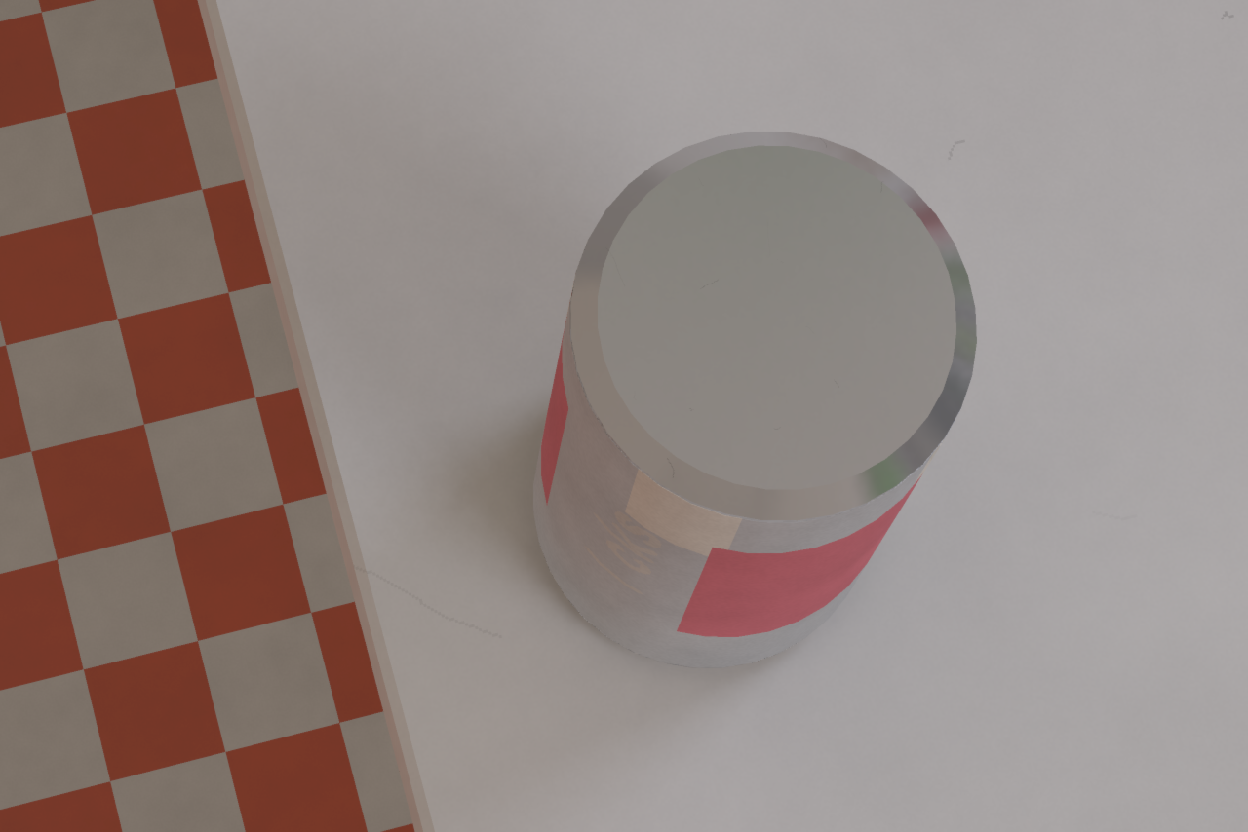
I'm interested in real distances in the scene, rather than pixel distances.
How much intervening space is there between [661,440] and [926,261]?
5.3cm

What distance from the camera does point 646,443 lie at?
1.774 feet

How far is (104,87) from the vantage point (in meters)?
1.583

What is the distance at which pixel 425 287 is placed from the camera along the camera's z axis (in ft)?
2.205

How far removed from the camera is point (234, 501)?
1.533m

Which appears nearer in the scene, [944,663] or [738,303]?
[738,303]

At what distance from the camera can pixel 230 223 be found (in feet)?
5.148

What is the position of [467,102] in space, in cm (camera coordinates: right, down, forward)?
(-3.1, -6.3, 68.4)

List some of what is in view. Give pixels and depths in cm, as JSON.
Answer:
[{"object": "can", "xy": [746, 394], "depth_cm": 54.3}]

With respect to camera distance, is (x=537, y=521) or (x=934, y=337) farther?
(x=537, y=521)

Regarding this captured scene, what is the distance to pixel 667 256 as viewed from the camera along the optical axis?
54.9cm

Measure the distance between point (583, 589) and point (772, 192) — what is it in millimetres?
112

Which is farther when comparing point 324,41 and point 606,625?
point 324,41

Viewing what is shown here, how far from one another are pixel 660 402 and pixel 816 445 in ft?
0.084

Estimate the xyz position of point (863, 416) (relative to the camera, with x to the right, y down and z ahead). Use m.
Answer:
(0.038, 0.000, 0.544)

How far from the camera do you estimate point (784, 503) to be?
0.541 metres

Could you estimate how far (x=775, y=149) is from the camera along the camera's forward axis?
555mm

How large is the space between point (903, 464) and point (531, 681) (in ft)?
0.431
